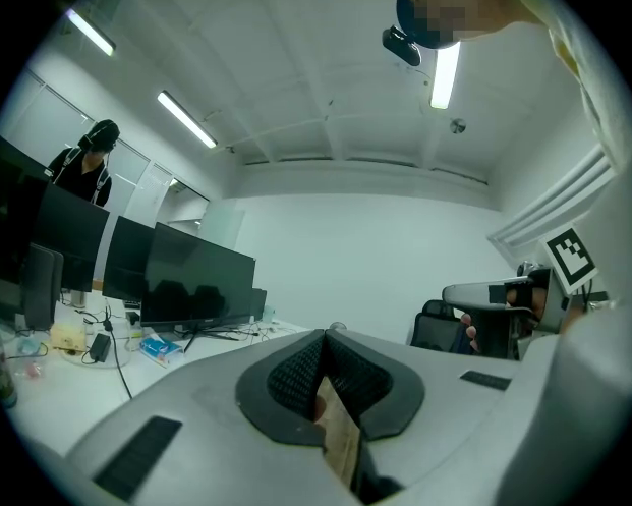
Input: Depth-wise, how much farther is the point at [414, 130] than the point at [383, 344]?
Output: 5.4 feet
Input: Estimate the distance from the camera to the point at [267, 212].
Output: 8.4 feet
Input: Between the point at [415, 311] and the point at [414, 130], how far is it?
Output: 8.5 feet
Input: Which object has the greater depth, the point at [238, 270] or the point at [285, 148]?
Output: the point at [285, 148]
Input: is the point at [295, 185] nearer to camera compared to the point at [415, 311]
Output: no
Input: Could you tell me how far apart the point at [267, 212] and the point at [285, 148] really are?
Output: 5.1 feet
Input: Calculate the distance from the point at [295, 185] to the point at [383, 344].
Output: 9.8 feet
